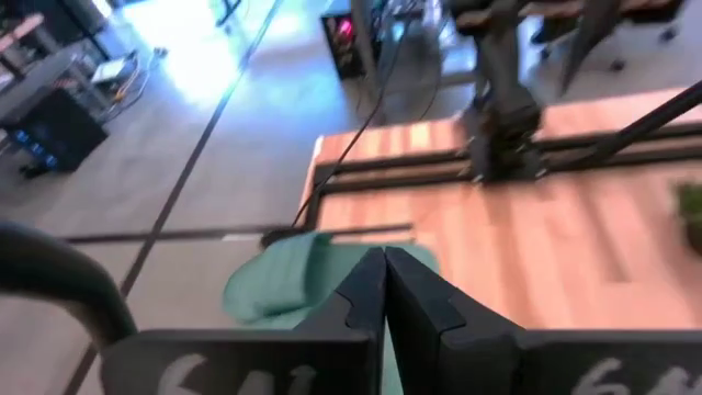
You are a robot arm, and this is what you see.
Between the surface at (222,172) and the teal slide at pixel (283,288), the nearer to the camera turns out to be the teal slide at pixel (283,288).
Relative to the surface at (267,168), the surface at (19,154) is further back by 0.6 metres.
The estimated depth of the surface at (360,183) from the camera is 0.7 metres.
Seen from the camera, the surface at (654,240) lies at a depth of 0.5 metres.
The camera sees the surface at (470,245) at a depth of 0.6 metres.
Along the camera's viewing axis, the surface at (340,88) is 2.6 metres out.
